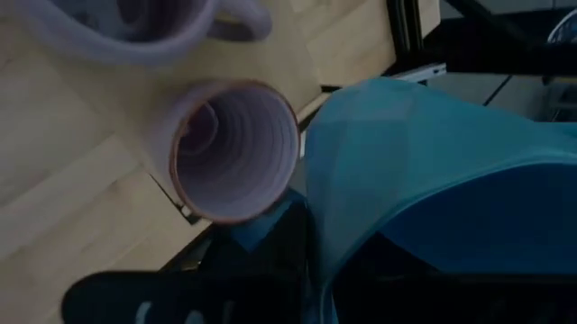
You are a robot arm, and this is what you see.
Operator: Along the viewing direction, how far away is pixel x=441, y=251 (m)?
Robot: I'd say 0.138 m.
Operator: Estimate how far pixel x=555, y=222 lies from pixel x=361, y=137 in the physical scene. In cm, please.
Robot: Around 9.2 cm.
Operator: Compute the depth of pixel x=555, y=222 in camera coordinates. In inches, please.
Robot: Estimated at 4.6 in.
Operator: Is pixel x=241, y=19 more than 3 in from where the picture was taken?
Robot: yes
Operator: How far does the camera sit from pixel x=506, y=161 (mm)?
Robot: Pixel x=506, y=161 sits about 71 mm away.
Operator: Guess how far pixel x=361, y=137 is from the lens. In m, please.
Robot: The depth is 0.098 m.
